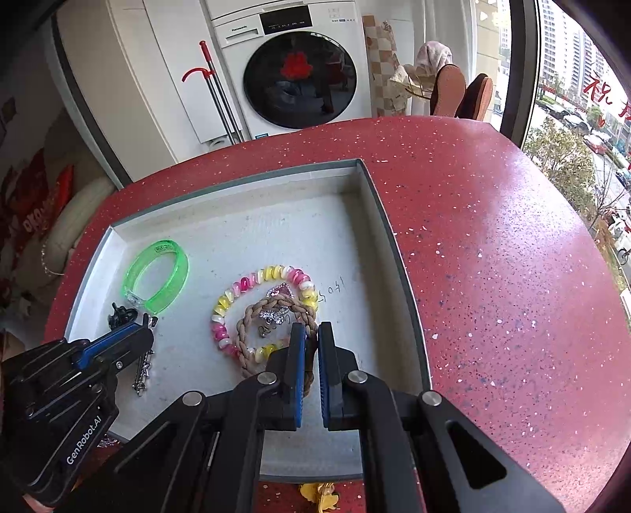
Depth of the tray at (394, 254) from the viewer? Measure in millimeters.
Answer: roughly 130mm
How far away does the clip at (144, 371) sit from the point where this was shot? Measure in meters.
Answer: roughly 0.139m
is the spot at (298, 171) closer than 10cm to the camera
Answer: no
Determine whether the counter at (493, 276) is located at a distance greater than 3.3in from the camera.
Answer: yes
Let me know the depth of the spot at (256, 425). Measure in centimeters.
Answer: roughly 5.8cm
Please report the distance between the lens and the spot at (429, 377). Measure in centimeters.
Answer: roughly 8.9cm
